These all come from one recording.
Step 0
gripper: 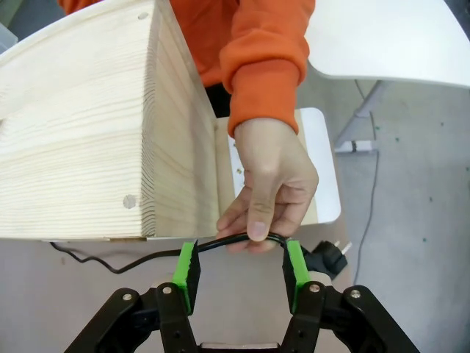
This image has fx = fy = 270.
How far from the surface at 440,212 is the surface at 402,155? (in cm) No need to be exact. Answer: Close to 43 cm.
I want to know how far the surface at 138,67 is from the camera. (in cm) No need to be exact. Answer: Roughly 16 cm from the viewpoint.
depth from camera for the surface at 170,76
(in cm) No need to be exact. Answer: 21 cm from the camera.
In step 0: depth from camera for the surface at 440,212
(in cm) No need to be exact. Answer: Looks like 125 cm.
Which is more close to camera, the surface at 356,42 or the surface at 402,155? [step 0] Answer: The surface at 356,42.
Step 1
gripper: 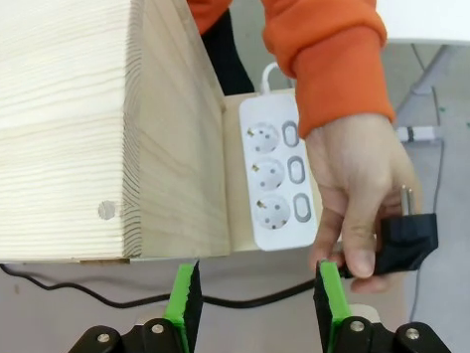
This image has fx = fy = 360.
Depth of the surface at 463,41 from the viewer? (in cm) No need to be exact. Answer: Looks like 51 cm.
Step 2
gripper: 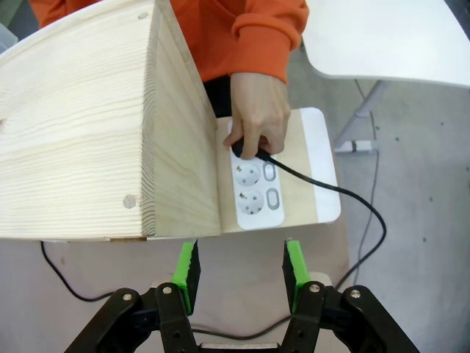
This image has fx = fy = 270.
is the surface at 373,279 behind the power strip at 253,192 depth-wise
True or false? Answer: True
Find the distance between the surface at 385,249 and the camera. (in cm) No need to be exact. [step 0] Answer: Maybe 125 cm.
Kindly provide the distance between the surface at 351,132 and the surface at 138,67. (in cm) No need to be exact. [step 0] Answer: About 114 cm.
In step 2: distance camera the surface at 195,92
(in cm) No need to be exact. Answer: I'd say 30 cm.
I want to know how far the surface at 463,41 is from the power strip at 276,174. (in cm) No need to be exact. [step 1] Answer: Estimated: 44 cm.
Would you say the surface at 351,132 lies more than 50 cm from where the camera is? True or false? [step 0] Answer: True
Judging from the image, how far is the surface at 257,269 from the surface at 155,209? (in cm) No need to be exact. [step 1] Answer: Looks like 31 cm.
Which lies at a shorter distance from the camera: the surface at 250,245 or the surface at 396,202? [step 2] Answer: The surface at 250,245 is in front.
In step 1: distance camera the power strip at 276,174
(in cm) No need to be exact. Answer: It's about 39 cm away.
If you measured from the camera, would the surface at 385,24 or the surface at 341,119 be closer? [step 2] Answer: Should be the surface at 385,24.
